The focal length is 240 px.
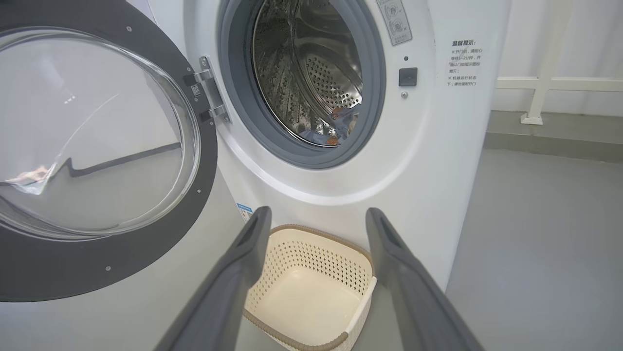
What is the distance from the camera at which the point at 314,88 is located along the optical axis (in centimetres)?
66.7

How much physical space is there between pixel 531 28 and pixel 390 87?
80.1 centimetres

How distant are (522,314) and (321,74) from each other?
26.87 inches

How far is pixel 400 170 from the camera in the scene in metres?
0.350

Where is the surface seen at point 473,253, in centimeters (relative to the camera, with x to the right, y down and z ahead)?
(38.5, 18.4, 54.5)

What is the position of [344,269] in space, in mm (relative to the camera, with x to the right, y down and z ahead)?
(79, 212, 529)

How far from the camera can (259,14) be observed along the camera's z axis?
16.38 inches

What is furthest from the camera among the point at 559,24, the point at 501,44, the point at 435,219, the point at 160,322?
the point at 559,24

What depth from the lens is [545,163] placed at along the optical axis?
2.514ft

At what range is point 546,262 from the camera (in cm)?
49.5

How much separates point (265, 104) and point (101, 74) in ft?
0.931

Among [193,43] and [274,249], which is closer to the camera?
[193,43]

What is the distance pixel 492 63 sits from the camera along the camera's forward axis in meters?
0.227

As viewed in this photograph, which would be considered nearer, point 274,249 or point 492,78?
point 492,78

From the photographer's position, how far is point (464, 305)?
1.495 feet

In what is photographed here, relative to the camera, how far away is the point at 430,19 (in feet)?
0.777

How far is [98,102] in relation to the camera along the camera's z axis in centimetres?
36.4

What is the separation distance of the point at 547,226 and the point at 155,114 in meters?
0.921

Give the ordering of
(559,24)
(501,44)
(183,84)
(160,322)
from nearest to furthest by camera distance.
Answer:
(501,44)
(183,84)
(160,322)
(559,24)

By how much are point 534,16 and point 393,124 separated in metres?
0.800

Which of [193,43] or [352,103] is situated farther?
[352,103]

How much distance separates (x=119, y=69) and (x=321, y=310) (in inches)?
23.08

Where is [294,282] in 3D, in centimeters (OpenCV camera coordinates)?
(-3.6, 26.5, 58.3)
